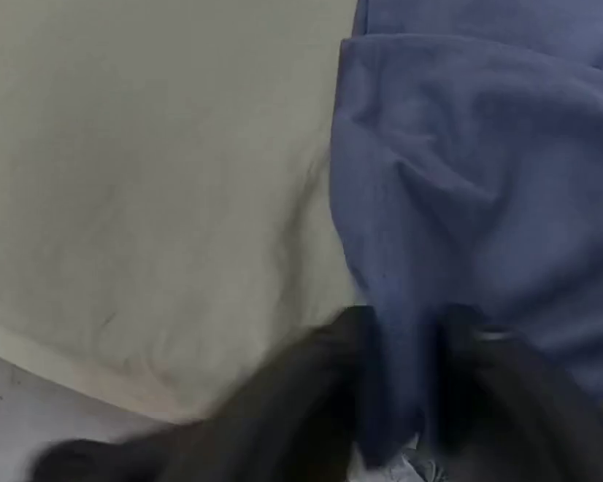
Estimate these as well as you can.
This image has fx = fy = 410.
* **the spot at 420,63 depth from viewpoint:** 179 mm
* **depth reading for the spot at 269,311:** 139 mm
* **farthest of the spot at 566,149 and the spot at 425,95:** the spot at 425,95
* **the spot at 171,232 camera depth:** 152 mm
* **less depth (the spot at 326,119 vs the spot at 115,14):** the spot at 326,119
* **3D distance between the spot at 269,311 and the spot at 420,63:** 132 mm
